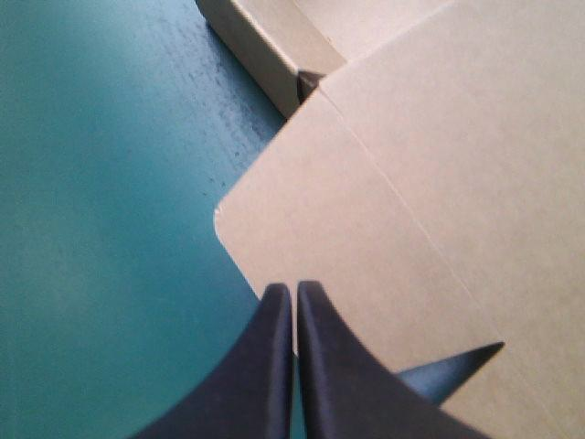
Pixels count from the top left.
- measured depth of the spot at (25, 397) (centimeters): 29.5
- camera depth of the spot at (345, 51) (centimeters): 38.2
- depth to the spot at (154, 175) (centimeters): 35.5
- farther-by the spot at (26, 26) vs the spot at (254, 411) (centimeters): 37.0
